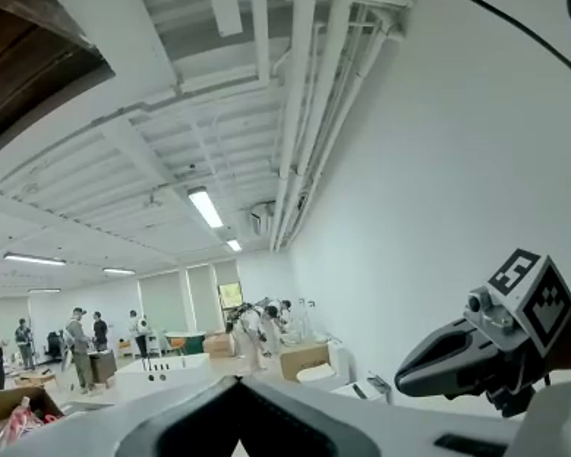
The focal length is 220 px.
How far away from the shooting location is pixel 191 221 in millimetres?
3729

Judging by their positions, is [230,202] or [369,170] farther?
[230,202]

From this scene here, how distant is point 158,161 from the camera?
1895mm

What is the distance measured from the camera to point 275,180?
313.6 cm

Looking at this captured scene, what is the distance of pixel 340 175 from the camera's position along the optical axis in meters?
2.255

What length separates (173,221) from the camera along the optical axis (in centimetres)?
355.3

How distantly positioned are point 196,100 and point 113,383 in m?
5.289

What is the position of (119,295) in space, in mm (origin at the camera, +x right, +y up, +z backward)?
(-3758, -1423, -3973)

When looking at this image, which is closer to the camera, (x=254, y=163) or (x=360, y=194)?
(x=360, y=194)

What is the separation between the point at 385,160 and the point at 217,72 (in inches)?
48.05

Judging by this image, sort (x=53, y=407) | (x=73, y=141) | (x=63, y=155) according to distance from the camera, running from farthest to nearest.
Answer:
(x=63, y=155) → (x=73, y=141) → (x=53, y=407)

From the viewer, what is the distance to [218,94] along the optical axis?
113.9 centimetres

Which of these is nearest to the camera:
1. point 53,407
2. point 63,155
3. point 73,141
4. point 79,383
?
point 53,407

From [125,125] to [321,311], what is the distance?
3.621 metres

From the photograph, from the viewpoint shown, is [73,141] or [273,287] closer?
[73,141]

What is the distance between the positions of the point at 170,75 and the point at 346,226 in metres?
1.966

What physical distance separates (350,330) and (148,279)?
14.697 feet

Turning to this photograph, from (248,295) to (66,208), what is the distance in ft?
12.627

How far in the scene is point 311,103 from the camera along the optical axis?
4.673ft

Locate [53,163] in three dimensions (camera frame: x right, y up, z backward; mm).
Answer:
(-1995, 713, -1330)

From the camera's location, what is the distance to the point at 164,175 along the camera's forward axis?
1.988 m

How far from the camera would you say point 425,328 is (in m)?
1.244

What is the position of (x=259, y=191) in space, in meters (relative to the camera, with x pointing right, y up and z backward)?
(-0.367, 0.558, -3.309)
